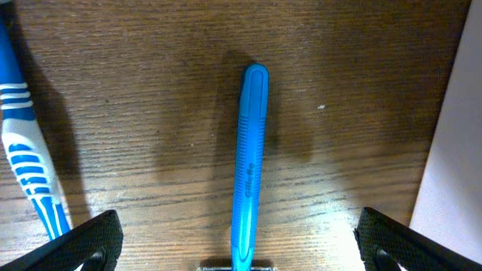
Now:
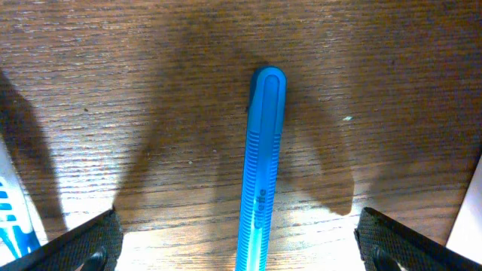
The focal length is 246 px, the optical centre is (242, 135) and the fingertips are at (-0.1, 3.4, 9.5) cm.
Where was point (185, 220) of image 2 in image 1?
[187, 196]
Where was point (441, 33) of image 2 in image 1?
[392, 37]
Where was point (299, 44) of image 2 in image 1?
[279, 47]
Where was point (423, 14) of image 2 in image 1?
[376, 23]
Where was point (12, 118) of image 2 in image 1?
[47, 108]
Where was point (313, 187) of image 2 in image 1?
[296, 166]
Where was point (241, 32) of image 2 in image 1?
[232, 37]
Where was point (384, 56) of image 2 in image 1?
[348, 56]
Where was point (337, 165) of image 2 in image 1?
[315, 147]
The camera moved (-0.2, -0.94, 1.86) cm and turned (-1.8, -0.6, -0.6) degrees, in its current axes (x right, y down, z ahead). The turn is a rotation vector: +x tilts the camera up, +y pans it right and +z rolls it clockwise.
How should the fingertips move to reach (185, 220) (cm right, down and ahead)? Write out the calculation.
In image 1: (187, 196)
Lens distortion: small
Without the rotation = (187, 196) rotated by (1.8, 0.6, 0.6) degrees = (189, 187)
Disparity in y = 187 - 220 = -33 px
Pixels from centre = 187 - 135 = 52 px
Depth = (focal length × move down - pixels from centre × move ahead) / disparity = (246 × (-0.94) - 52 × 1.86) / (-33) = (-231.24 - 96.72) / (-33) = -327.96 / (-33) = 9.9 cm
Right of the camera = (x - centre x) × depth / focal length = (185 - 242) × 9.9 / 246 = -2.3 cm
Down from the camera = (y - centre y) × depth / focal length = (220 - 135) × 9.9 / 246 = 3.4 cm
Offset = (right, down, depth) - fingertips = (-2.3, 3.4, 9.9) - (-0.1, 3.4, 9.5) = (-2.2, 0.0, 0.4) cm
Between the fingers? maybe
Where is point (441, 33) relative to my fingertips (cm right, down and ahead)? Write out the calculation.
In image 1: (392, 37)
Lens distortion: small
Without the rotation = (392, 37) rotated by (1.8, 0.6, 0.6) degrees = (399, 29)
Disparity in x = 399 - 441 = -42 px
Pixels from centre = 399 - 242 = 157 px
Depth = (focal length × move right - pixels from centre × move ahead) / disparity = (246 × (-0.2) - 157 × 1.86) / (-42) = (-49.2 - 292.02) / (-42) = -341.22 / (-42) = 8.1 cm
Right of the camera = (x - centre x) × depth / focal length = (441 - 242) × 8.1 / 246 = 6.6 cm
Down from the camera = (y - centre y) × depth / focal length = (33 - 135) × 8.1 / 246 = -3.4 cm
Offset = (right, down, depth) - fingertips = (6.6, -3.4, 8.1) - (-0.1, 3.4, 9.5) = (6.7, -6.8, -1.4) cm
Between the fingers? no
